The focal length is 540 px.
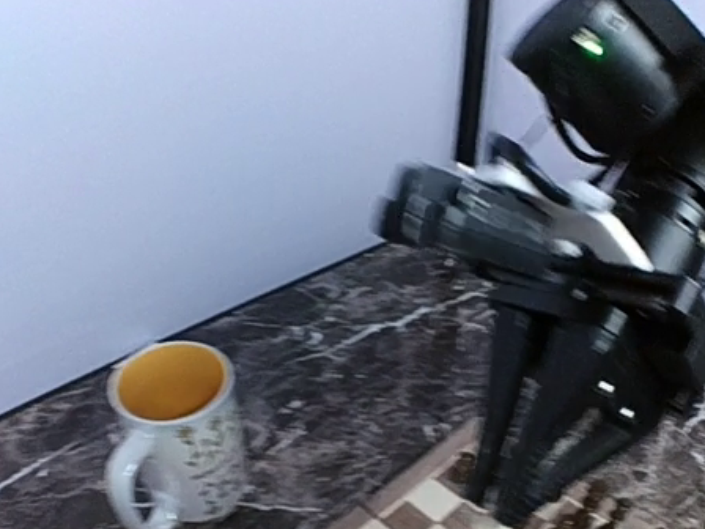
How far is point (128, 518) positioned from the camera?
307mm

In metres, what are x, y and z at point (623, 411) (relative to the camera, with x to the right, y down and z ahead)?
(0.104, 0.055, 0.184)

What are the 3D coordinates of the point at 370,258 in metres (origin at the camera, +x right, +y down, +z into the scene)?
(0.025, -0.008, 0.757)

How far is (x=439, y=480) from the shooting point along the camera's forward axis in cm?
39.3

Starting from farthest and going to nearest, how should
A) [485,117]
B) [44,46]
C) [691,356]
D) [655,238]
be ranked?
[485,117]
[44,46]
[655,238]
[691,356]

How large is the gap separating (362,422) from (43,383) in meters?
0.345

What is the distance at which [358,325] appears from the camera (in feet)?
2.037

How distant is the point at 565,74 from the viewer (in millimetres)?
196

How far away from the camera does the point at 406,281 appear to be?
70.9cm

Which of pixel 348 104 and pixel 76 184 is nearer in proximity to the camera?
pixel 76 184

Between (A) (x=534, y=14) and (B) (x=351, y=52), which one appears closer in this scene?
(B) (x=351, y=52)

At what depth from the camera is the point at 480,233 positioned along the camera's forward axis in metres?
0.152

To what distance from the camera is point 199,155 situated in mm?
561

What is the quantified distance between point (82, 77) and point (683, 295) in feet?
1.610

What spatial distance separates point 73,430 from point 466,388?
0.392m

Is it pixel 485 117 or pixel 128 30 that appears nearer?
pixel 128 30

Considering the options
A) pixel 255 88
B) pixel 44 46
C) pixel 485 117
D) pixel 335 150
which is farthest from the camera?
pixel 485 117

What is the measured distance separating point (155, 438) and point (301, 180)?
424 mm

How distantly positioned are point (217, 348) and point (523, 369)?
1.434 feet

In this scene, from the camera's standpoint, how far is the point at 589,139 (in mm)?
217

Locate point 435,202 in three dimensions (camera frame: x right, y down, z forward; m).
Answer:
(0.023, -0.017, 0.148)

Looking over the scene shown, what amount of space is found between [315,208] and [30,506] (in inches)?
19.46

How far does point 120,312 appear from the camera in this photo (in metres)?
0.556
